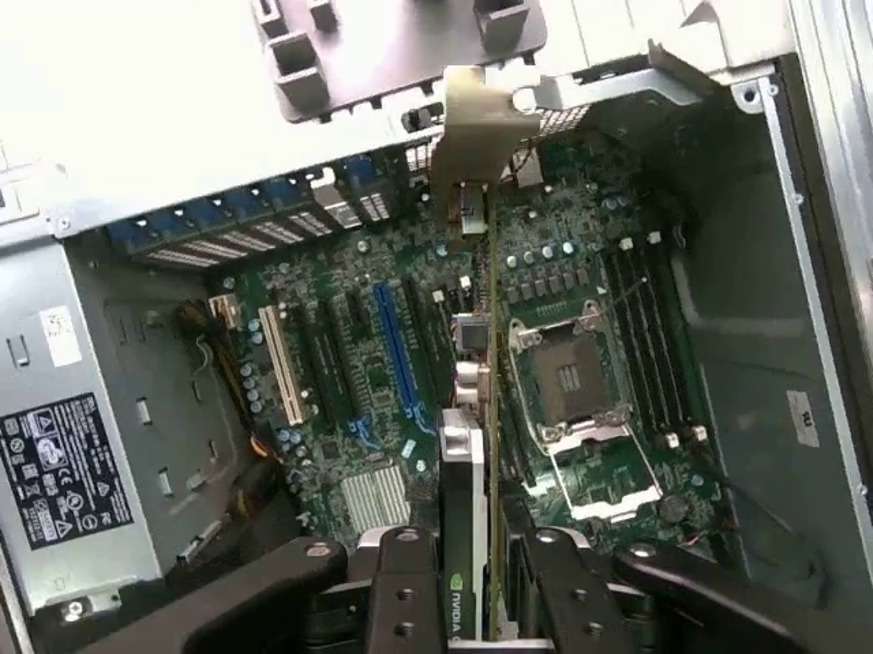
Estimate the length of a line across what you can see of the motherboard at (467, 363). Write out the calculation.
True size ≈ 31.9 cm
Edge pixels: (246, 398), (684, 330)
Size in the image = √((684 − 246)² + (398 − 330)²) = 443 px
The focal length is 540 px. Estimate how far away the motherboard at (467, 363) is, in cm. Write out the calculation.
Depth = focal length × true size ÷ size in the image = 540 × 31.9 ÷ 443 = 38.9 cm
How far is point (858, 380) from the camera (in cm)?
24.2
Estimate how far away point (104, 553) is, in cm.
24.9
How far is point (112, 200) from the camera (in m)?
0.236
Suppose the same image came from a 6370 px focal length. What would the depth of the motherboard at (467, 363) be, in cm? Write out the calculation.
Depth = focal length × true size ÷ size in the image = 6370 × 31.9 ÷ 443 = 458.7 cm
